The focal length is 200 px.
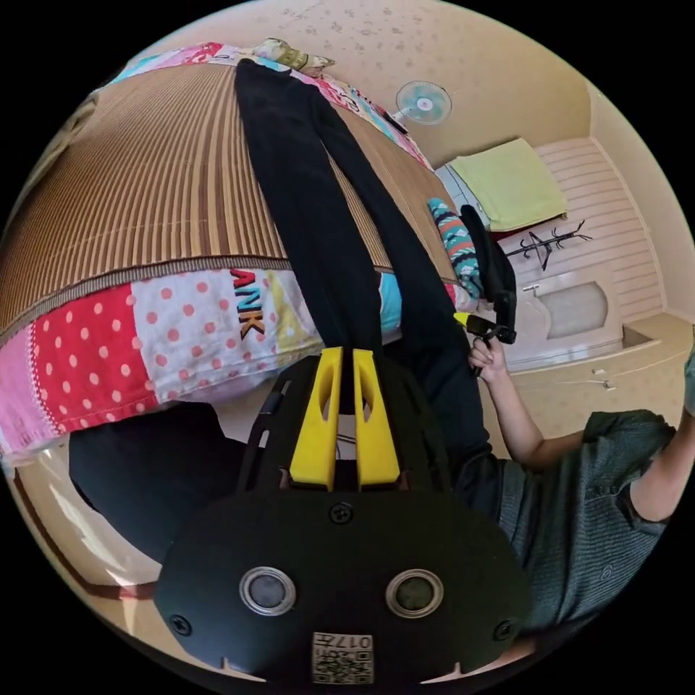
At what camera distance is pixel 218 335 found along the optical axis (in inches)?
6.19

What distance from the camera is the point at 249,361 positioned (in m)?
0.192

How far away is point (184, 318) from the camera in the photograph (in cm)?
13.2

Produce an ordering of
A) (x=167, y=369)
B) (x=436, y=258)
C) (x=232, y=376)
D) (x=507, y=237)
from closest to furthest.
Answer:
(x=167, y=369) < (x=232, y=376) < (x=436, y=258) < (x=507, y=237)

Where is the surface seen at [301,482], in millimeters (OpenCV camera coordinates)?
(-16, 43, 59)

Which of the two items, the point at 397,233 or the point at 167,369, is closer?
the point at 167,369

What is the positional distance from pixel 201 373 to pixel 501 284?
105.1 cm

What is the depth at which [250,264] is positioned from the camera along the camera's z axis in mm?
172

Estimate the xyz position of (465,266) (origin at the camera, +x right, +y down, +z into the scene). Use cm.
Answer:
(40.9, -31.6, 62.4)

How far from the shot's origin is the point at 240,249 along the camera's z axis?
0.544 feet

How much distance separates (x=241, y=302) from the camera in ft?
0.551

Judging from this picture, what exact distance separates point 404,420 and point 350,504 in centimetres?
4.1

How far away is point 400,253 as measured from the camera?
1.052 ft

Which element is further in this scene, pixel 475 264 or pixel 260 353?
pixel 475 264

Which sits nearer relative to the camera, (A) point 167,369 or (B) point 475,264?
(A) point 167,369

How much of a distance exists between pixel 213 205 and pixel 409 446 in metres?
0.259

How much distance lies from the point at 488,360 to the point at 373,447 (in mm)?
441

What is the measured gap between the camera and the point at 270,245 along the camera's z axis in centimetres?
19.1

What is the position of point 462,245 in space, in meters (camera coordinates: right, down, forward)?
(0.403, -0.392, 0.613)

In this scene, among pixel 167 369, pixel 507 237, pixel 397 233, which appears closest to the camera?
pixel 167 369

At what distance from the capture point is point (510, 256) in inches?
67.70

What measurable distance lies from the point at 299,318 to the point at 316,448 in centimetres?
17.3

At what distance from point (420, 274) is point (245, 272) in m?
0.286
